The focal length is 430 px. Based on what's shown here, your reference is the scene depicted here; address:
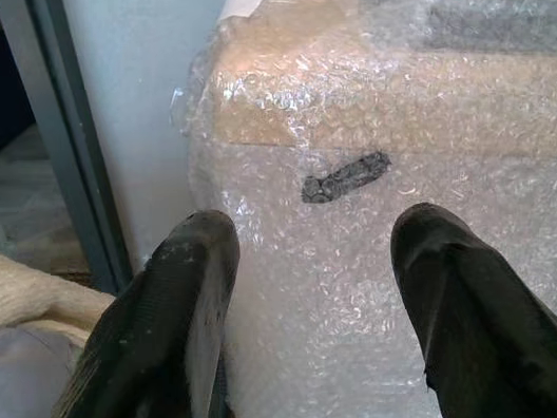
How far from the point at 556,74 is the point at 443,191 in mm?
85

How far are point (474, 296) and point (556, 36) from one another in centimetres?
23.2

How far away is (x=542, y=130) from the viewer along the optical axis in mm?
229

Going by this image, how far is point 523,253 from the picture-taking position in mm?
266

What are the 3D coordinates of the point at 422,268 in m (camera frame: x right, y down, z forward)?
(0.029, 0.012, 0.084)

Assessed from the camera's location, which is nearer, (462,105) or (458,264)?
(458,264)

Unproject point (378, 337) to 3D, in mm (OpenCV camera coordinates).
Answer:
(71, 91, 300)

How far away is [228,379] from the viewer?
35.7 cm

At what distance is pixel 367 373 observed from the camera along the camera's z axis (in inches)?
12.38

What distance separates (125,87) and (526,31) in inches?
26.80

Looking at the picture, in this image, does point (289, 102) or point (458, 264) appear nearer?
point (458, 264)

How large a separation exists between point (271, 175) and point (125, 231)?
2.440 ft

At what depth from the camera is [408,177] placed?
25.1 centimetres

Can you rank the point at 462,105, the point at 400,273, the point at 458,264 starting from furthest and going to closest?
the point at 462,105
the point at 400,273
the point at 458,264

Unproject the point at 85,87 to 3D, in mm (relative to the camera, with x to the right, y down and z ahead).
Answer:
(-339, -215, 758)

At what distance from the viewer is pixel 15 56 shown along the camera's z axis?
26.69 inches

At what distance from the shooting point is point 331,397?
1.090ft

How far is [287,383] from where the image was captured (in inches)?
13.21

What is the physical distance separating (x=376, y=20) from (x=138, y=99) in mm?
616

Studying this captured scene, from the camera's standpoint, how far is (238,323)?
314 mm

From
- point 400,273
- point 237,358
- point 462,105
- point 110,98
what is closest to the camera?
point 400,273

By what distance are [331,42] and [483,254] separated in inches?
7.74

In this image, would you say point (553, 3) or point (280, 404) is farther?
point (280, 404)
